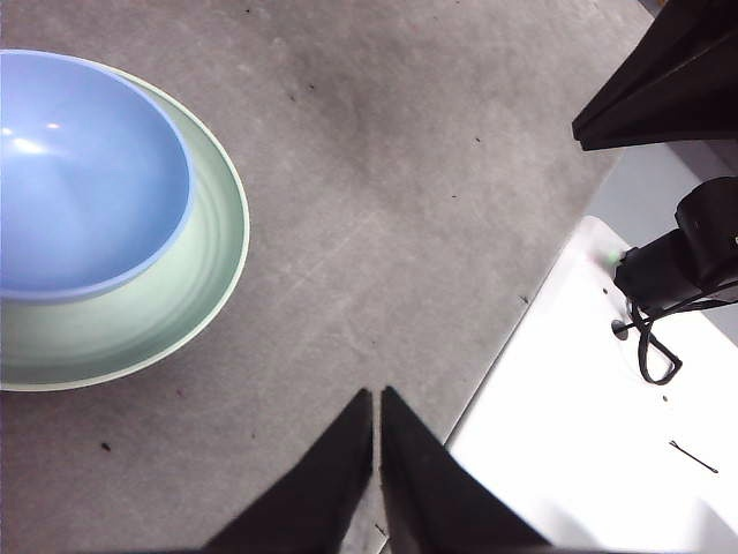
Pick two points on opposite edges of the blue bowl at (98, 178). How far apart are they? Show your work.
Physical size ≈ 11.3 cm
Edges: (96, 66), (96, 292)
Size in pixels = 292 - 66 = 226 px
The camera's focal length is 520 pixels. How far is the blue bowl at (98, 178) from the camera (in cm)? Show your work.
Distance from the camera = focal length × physical size / size in pixels = 520 × 11.3 / 226 = 26.0 cm
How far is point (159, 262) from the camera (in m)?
0.298
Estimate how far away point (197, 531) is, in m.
0.269
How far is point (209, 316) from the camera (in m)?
0.277
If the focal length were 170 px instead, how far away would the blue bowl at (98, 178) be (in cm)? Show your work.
Distance from the camera = focal length × physical size / size in pixels = 170 × 11.3 / 226 = 8.5 cm
